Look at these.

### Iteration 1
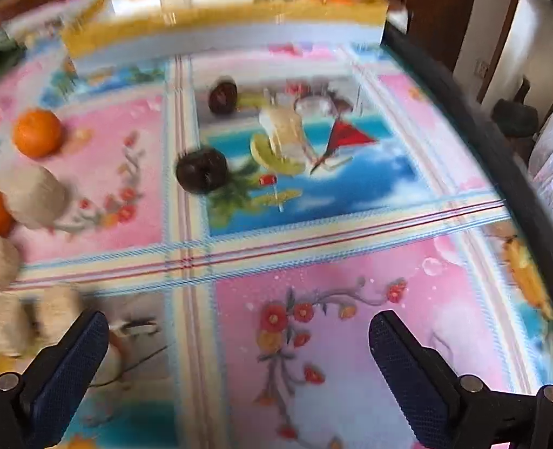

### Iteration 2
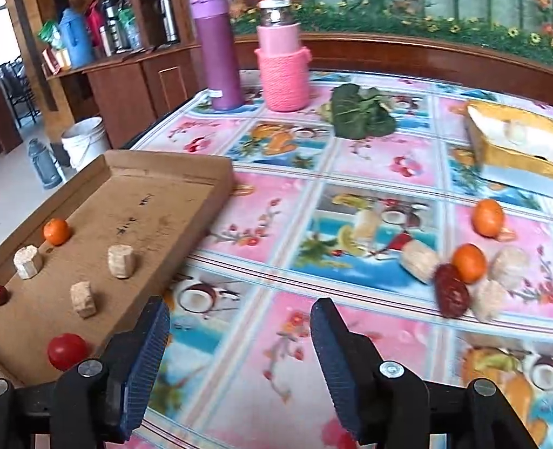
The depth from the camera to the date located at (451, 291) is 21.7 cm.
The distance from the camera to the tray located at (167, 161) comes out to 37.9 cm.
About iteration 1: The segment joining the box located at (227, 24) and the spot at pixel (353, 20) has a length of 11.1 cm.
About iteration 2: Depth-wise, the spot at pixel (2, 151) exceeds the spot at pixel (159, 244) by 238.0 cm.
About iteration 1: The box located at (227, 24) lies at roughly 23.1 cm from the camera.
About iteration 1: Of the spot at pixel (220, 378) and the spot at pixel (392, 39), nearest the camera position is the spot at pixel (220, 378).
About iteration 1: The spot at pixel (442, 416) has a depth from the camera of 6.2 cm.
